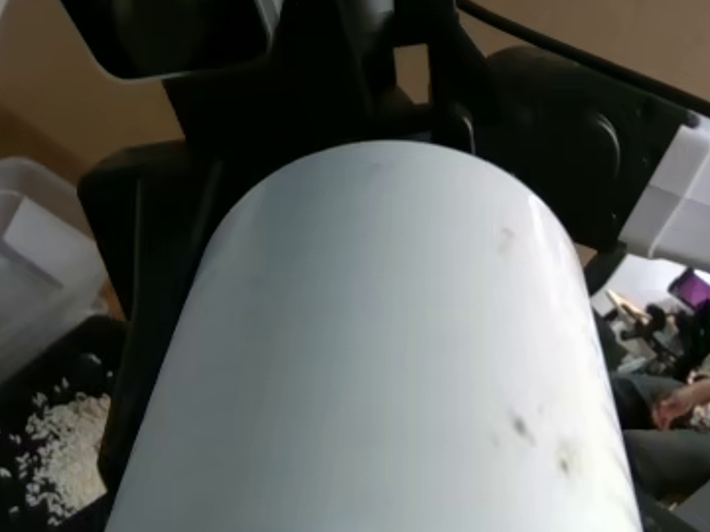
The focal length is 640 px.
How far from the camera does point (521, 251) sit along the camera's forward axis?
0.10m

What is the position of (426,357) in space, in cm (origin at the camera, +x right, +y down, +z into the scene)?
(0.9, 1.1, 7.6)

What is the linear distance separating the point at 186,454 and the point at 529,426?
0.04 m

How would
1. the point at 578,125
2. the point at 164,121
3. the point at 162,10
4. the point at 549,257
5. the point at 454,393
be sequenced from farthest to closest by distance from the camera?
the point at 164,121, the point at 578,125, the point at 162,10, the point at 549,257, the point at 454,393

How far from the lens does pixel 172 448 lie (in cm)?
7.7

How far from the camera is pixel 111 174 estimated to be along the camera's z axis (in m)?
0.16

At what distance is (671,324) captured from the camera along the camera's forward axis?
2751mm

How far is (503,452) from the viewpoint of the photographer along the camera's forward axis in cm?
6.9

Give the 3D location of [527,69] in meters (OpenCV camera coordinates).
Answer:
(0.060, -0.067, 0.223)

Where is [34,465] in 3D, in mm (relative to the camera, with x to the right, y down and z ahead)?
(-232, 145, 458)

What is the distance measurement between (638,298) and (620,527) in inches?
129.83

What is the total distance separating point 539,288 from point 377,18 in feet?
0.42

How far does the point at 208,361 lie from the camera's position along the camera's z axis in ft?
0.28

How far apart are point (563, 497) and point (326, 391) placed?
2.8 cm

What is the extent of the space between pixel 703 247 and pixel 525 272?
0.595ft

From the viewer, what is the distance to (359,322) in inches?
3.14

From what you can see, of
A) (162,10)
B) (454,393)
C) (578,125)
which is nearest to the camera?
(454,393)

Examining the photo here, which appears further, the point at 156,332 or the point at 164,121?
the point at 164,121

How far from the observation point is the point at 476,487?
6.5 cm

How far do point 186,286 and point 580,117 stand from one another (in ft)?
0.50

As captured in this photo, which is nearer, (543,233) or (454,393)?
(454,393)

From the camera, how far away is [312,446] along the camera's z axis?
0.07 metres

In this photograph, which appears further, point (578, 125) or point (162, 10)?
point (578, 125)
